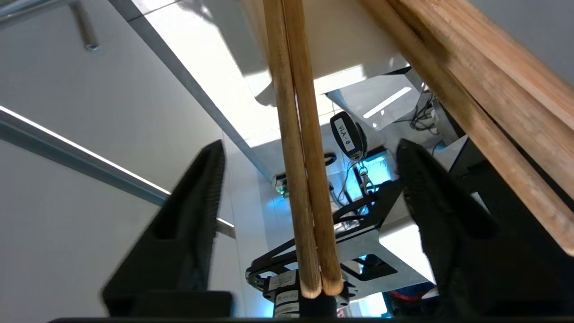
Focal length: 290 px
Tell me whether point <78, 33> is closer to the camera than point <108, 242>.
A) Yes B) No
Answer: B
Checking: how far is point <416, 269> from my camera right now?
A) 66.8cm B) 289.6cm C) 139.1cm D) 32.1cm
Answer: D
Estimate how far from the lens point <36, 42> is.
A) 9.4cm B) 18.6cm C) 37.0cm
Answer: C
Give the 3D distance separating point <91, 147> and point <112, 174>.
A) 45.9cm B) 4.7cm C) 21.5cm D) 10.1cm
Answer: B
Where along the depth axis is point <112, 235>, counting from the camera?
A) 21.6cm B) 120.0cm C) 38.3cm D) 67.7cm
Answer: C
What's the distance from my viewpoint to point <91, 147>?
A) 13.2cm B) 39.8cm C) 23.0cm
Answer: B
Please report the distance between the lens and point <112, 174>.
A) 42.1cm B) 30.0cm C) 21.5cm
Answer: A
